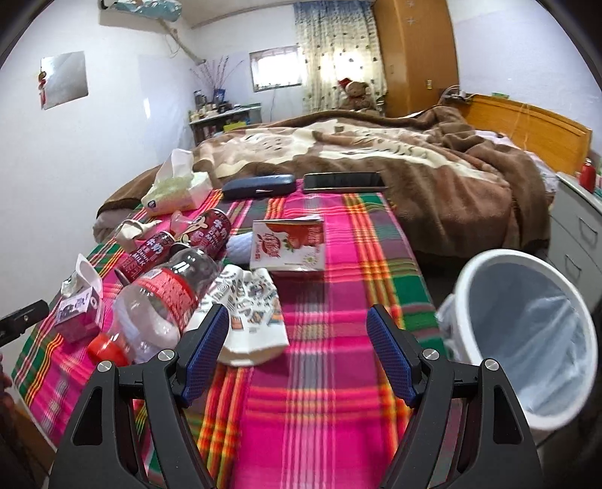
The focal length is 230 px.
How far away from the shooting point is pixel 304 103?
2.186 meters

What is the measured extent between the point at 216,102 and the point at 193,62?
644mm

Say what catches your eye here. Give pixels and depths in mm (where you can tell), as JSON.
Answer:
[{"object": "red cap", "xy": [108, 350], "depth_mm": 94}, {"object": "white bin", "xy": [527, 339]}, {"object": "brown quilt", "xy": [414, 158], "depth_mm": 620}, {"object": "dark glasses case", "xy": [260, 185]}, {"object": "red-and-white flat carton", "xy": [288, 246], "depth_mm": 217}, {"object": "phone", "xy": [342, 181], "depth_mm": 411}]

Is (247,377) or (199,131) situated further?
(199,131)

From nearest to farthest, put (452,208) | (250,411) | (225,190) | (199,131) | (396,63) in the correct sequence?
1. (250,411)
2. (225,190)
3. (452,208)
4. (396,63)
5. (199,131)

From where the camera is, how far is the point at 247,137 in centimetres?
138.6

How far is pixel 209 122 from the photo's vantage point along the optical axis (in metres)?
2.128

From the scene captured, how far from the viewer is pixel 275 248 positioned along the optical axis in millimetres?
216

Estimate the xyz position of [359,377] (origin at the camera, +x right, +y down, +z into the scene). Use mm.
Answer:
(47, 91, 146)

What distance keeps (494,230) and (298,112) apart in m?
2.370

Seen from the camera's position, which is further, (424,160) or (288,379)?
(424,160)

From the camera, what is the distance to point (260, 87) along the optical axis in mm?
2147

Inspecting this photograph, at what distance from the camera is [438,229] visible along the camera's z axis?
1.751ft

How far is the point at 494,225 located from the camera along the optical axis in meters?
0.499

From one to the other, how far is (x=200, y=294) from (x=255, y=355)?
6.3 cm

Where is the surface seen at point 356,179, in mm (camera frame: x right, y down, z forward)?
(116, -132, 412)

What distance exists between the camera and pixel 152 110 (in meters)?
1.456

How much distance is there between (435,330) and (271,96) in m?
2.741
